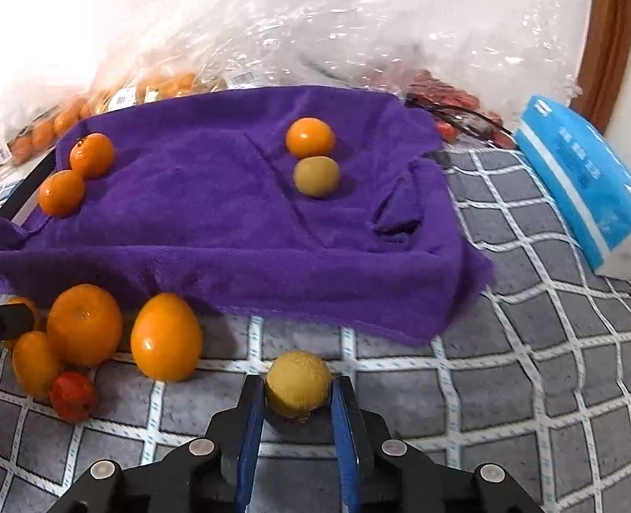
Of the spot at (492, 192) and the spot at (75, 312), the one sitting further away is the spot at (492, 192).
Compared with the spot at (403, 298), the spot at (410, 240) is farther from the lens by 3.2 cm.
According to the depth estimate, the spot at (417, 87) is 28.4 cm from the camera.
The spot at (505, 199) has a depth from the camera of 21.1 cm.
